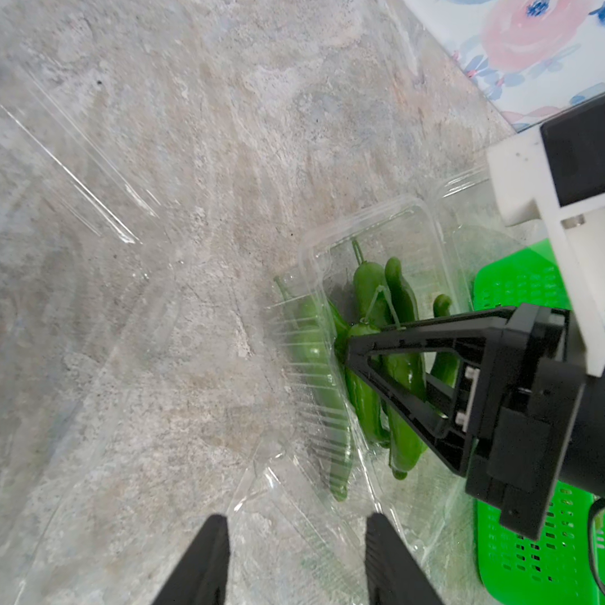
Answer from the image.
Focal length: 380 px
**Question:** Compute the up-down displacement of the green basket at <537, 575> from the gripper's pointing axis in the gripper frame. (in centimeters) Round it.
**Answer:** 22 down

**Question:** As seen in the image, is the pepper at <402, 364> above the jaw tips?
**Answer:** yes

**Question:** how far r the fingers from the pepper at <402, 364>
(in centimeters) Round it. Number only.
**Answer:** 13

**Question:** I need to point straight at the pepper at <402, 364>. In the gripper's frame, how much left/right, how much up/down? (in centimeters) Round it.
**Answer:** 6 right, 3 down

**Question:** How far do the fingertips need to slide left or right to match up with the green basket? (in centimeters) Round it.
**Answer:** 19 right

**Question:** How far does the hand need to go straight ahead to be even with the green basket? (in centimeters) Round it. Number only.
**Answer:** 11

